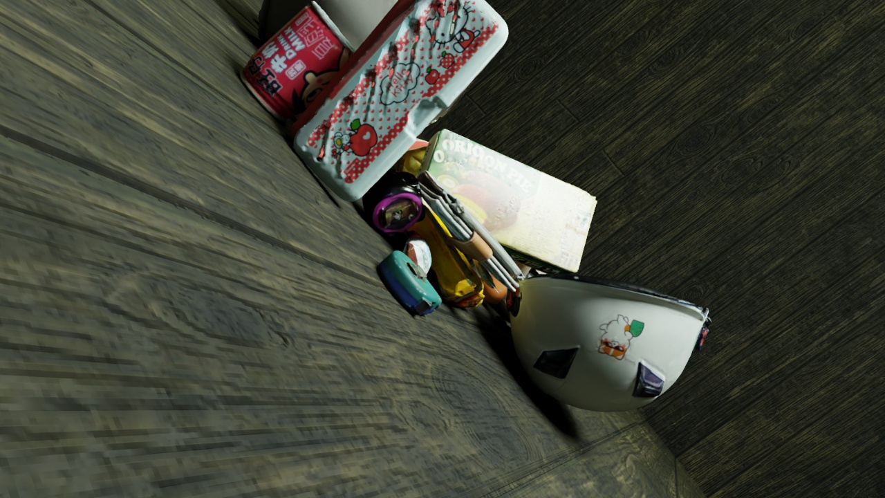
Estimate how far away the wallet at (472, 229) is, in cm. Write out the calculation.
Edges: (417, 176), (519, 282)
Physical span ≈ 15.1 cm
Span in pixels = sqrt((519 - 417)^2 + (282 - 176)^2) = 147 px
Focal length ≈ 630 px
Distance from the camera = focal length * physical span / span in pixels = 630 * 15.1 / 147 = 64.7 cm
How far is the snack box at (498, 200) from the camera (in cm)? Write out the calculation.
Edges: (421, 167), (586, 240)
Physical span ≈ 24.0 cm
Span in pixels = sqrt((586 - 421)^2 + (240 - 167)^2) = 180 px
Distance from the camera = focal length * physical span / span in pixels = 630 * 24.0 / 180 = 84.0 cm
